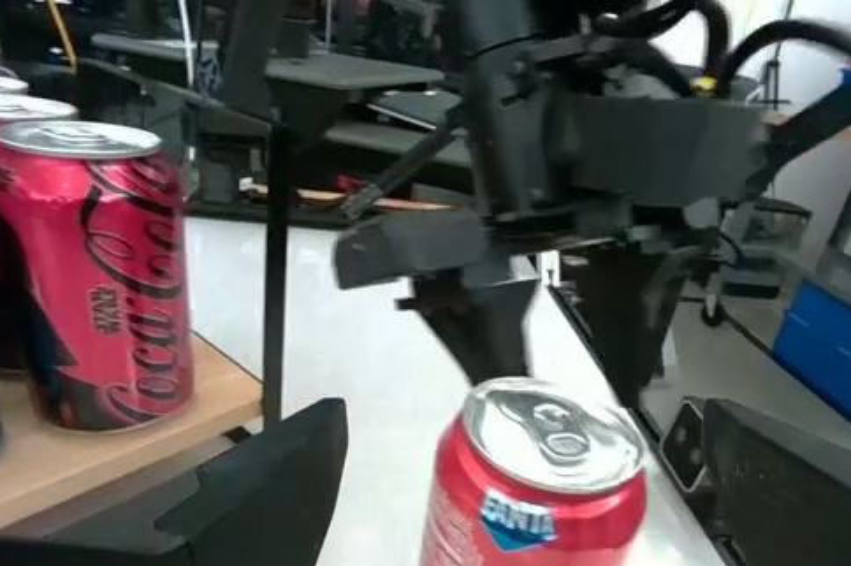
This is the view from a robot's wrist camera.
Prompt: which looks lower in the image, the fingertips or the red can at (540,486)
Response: the red can at (540,486)

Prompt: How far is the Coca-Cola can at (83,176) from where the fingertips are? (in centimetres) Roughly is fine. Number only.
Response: 19

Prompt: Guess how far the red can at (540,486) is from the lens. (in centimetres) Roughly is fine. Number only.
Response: 14

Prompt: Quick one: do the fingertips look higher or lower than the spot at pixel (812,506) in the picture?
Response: higher

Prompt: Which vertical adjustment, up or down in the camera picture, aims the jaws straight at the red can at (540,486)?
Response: down

